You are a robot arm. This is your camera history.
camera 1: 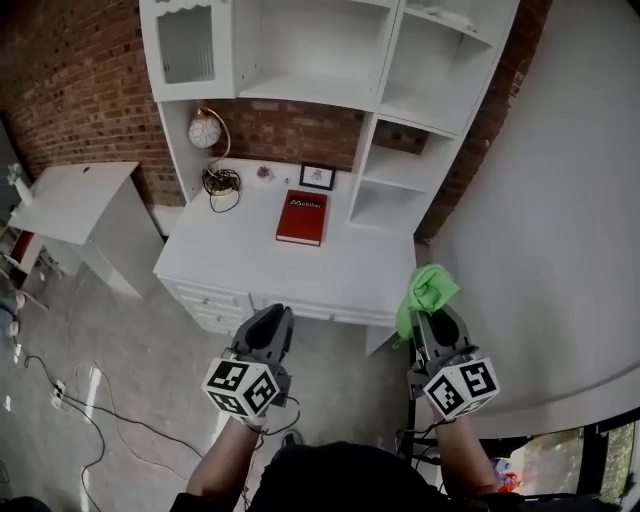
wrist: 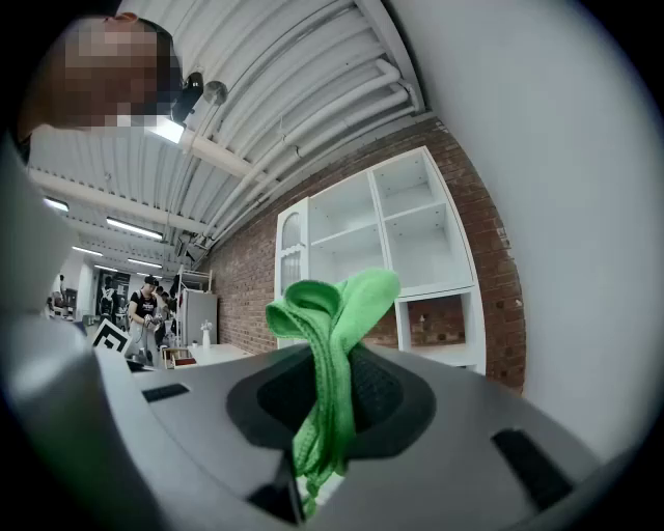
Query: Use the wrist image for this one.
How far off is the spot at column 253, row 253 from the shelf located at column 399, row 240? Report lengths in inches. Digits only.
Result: 71
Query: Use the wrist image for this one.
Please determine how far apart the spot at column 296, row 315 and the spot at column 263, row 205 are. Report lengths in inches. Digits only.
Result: 91
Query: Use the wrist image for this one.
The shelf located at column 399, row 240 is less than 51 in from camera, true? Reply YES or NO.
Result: YES.
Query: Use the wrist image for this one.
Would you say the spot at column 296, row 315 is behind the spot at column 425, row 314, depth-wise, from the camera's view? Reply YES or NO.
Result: NO.
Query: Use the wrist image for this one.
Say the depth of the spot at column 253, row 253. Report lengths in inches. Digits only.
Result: 76
